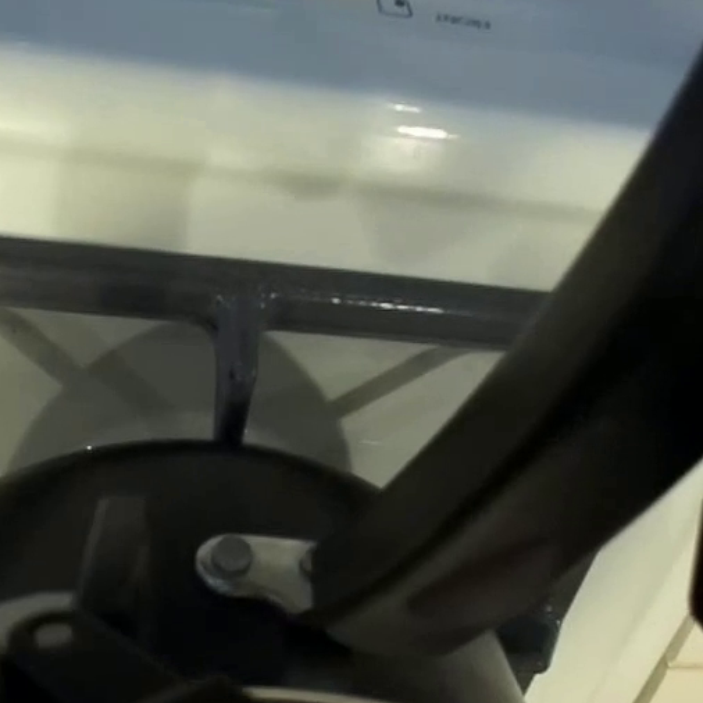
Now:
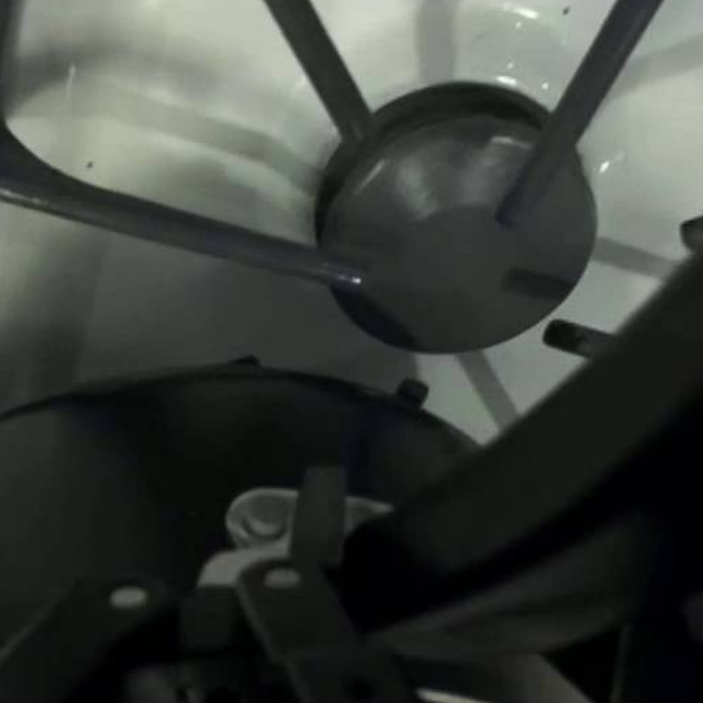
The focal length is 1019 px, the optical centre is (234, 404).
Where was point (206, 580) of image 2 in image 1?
on the gripper
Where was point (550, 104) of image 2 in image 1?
hidden
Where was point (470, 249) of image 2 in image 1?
hidden
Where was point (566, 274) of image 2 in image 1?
hidden
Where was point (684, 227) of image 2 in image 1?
hidden
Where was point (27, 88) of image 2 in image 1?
out of view
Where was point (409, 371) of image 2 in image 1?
hidden
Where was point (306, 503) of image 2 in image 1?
on the gripper
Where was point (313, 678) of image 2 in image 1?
on the gripper
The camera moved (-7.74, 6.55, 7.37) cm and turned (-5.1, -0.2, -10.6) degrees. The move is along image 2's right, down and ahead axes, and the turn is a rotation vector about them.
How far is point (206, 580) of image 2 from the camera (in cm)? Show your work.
Same point in image 1: it moves with the camera, so can't triangulate
Depth ≈ 13.6 cm
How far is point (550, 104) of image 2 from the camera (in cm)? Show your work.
Same point in image 1: hidden, so can't triangulate
Depth ≈ 25.1 cm
